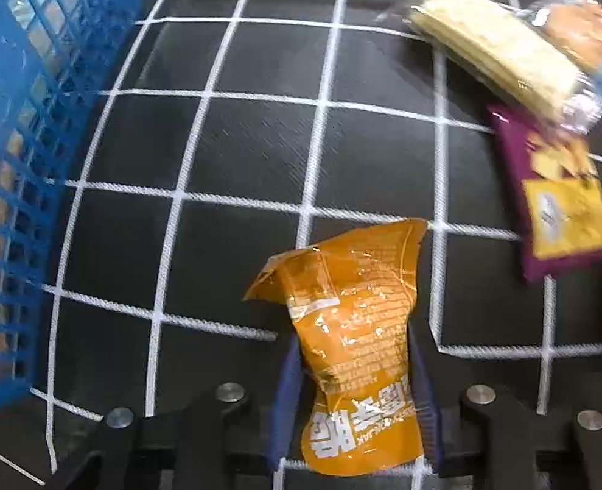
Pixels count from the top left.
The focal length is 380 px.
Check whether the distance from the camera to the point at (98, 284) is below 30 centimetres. Yes
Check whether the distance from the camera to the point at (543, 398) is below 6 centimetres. No
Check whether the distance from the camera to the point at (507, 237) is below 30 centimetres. Yes
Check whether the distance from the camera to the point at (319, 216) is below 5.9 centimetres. No
